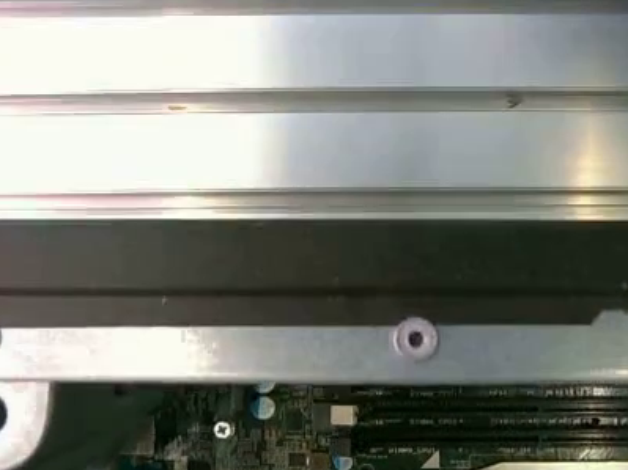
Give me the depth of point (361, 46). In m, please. 0.25
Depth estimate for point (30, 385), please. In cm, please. 7
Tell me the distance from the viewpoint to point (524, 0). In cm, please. 25
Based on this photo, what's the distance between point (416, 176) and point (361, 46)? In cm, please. 6
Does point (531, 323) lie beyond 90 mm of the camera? nope
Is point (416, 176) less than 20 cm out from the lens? nope
